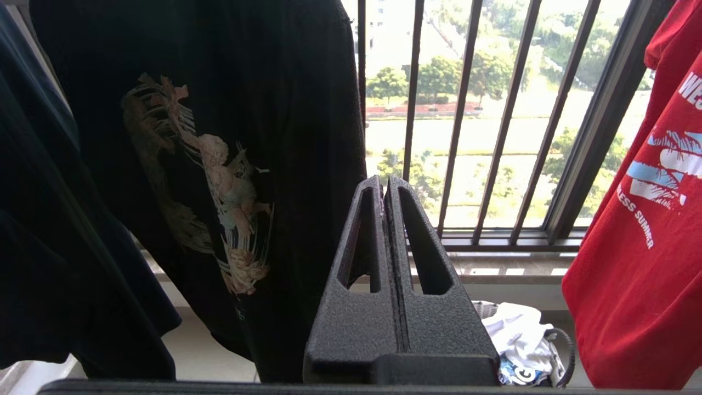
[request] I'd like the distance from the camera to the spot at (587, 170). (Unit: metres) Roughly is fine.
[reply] 1.06 m
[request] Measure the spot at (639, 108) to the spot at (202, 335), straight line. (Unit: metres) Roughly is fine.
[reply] 1.57 m
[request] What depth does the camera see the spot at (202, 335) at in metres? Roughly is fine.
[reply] 1.32 m
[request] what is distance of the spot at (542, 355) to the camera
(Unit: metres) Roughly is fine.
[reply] 0.88 m
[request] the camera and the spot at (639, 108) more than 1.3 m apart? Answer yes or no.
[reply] No
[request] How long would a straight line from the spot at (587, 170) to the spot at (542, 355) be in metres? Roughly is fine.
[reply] 0.55 m
